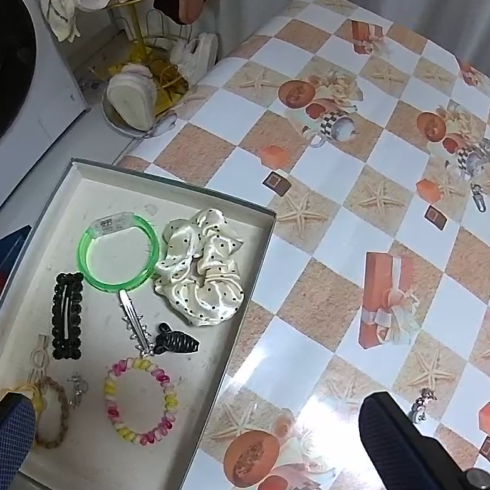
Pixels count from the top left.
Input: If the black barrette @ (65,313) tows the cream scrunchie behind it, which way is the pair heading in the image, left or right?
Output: left
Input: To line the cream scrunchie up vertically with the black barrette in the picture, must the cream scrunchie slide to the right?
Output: no
